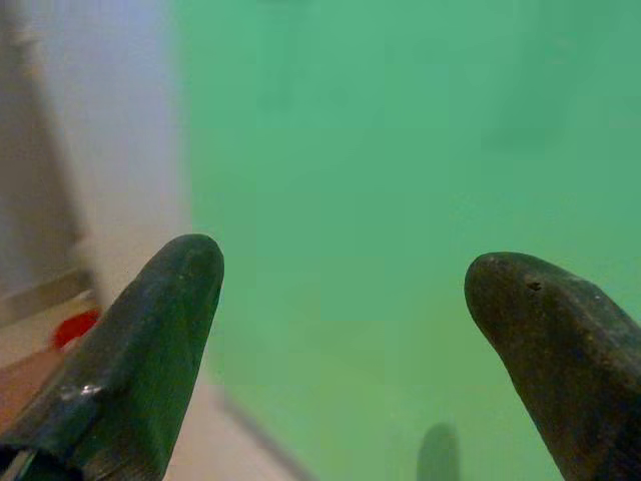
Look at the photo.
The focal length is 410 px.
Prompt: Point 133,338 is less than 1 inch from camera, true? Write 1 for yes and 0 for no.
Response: 0

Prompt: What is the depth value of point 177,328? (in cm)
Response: 7.2 centimetres or so.

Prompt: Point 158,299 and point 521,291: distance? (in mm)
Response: Roughly 68 millimetres.

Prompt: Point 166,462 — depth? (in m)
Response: 0.074 metres, roughly.

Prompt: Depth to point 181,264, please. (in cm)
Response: 8.0 centimetres.

